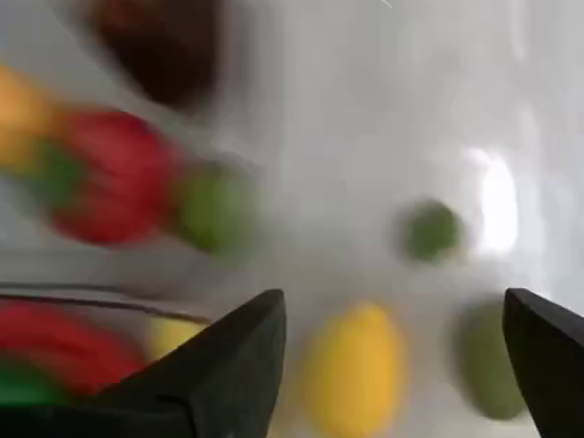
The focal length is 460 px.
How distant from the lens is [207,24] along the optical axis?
0.753 feet

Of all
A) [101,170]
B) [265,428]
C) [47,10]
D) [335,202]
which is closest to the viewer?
[265,428]

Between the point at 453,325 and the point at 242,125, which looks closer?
the point at 453,325

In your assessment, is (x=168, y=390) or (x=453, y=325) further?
(x=453, y=325)

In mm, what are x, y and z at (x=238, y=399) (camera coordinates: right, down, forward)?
(-9, 29, 76)

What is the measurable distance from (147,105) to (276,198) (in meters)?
0.103

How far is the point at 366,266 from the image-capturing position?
26.4 centimetres

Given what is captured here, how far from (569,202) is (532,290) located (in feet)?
0.175

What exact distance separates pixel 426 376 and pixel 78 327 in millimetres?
191

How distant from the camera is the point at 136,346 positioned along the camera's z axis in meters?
0.293

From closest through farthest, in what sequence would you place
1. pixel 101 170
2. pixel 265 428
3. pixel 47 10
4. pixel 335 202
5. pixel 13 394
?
1. pixel 265 428
2. pixel 13 394
3. pixel 101 170
4. pixel 335 202
5. pixel 47 10

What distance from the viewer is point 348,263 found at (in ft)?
0.874

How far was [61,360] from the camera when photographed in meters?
0.234

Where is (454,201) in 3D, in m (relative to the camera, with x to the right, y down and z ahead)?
(0.093, -0.010, 0.254)

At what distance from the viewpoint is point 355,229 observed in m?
0.267

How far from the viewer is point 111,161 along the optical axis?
243 mm

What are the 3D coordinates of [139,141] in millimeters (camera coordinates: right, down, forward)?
(-77, -39, 249)

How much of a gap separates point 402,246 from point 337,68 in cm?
11.3

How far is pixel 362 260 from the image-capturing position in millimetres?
265

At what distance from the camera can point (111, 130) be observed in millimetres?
245

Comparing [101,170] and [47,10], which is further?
[47,10]

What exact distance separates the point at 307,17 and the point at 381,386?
21.7cm

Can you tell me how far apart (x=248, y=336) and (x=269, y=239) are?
0.199 m
